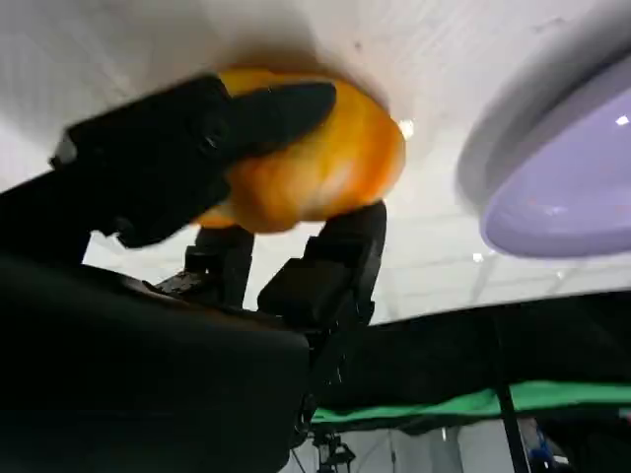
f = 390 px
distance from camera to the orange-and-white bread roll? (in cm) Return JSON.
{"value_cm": 12}

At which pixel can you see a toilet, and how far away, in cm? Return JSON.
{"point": null, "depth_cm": null}

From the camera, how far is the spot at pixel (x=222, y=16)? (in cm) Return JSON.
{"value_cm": 12}

